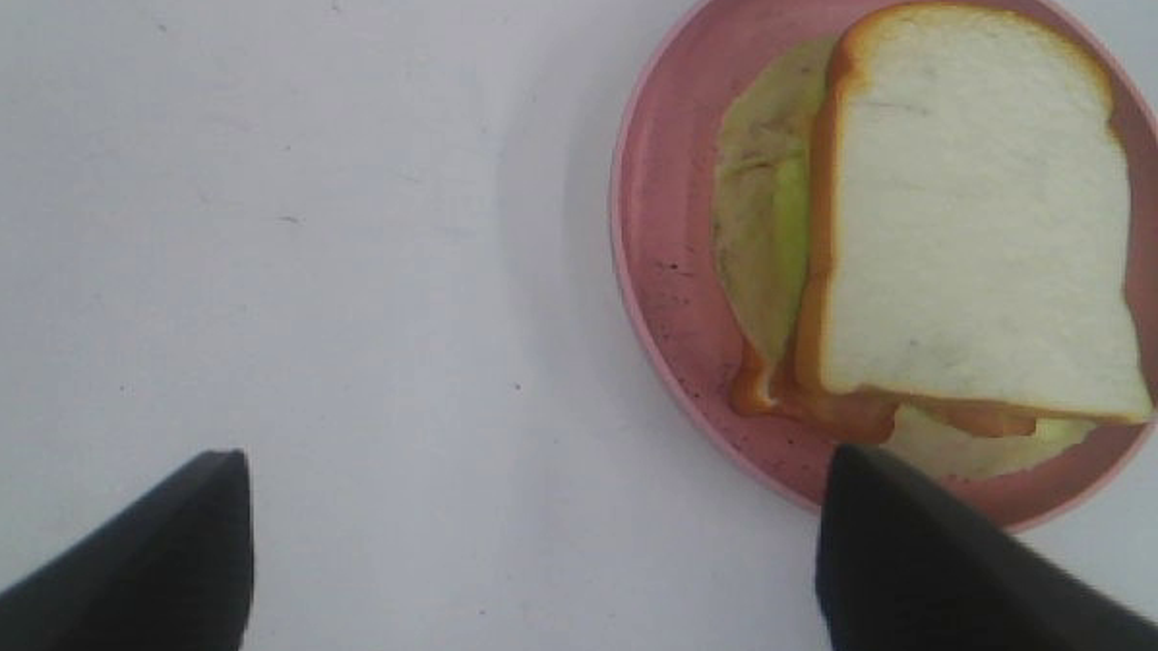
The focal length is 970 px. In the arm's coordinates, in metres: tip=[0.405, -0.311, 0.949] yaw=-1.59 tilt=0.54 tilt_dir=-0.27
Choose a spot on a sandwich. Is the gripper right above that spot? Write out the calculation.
Sandwich: at (963, 229)
Where the gripper would land: (432, 457)
Gap right in the picture ≈ 0.163 m
Gap up in the picture ≈ 0.072 m
Picture right, in the arm's axes = (cos(yaw), sin(yaw)) = (cos(-1.59), sin(-1.59)) = (-0.019, -1.000)
Picture up, in the arm's axes = (-sin(yaw), cos(yaw)) = (1.000, -0.019)
Move = gap right × picture right + gap up × picture up = 0.163 × (-0.019, -1.000) + 0.072 × (1.000, -0.019) = (0.069, -0.164) m
Goal = tip + move = (0.405, -0.311) + (0.069, -0.164) = (0.474, -0.475) m
Length of the move = √(0.069² + (-0.164)²) = 0.178 m
Lined up (within 0.02 m)? 0.178 ≥ 0.02, so no
